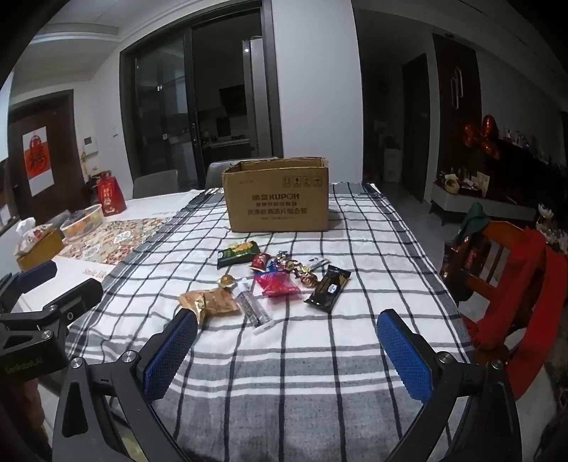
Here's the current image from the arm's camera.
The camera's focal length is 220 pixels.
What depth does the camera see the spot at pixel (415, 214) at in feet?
7.5
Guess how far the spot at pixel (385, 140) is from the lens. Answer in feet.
10.4
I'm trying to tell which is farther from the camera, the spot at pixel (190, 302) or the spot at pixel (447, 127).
spot at pixel (447, 127)
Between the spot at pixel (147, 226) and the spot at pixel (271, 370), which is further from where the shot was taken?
spot at pixel (147, 226)
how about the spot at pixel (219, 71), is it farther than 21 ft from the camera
nope
